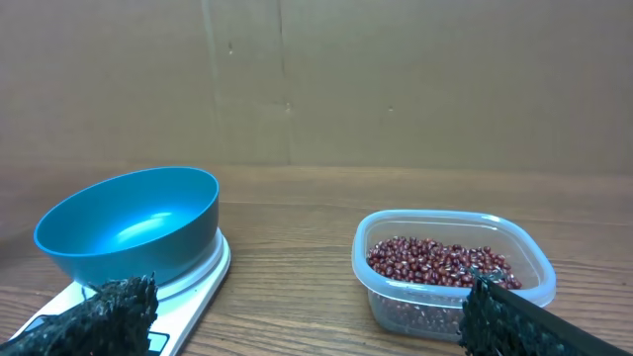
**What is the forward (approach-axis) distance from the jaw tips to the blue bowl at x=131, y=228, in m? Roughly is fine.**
roughly 0.25 metres

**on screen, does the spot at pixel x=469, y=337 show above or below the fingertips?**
below

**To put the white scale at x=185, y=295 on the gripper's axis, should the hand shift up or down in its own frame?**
down

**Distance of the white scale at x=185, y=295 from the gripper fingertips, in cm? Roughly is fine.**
roughly 27 centimetres

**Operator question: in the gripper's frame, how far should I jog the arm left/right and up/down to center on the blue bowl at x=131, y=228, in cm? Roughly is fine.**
left by 22 centimetres; down by 15 centimetres

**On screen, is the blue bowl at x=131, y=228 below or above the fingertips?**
above

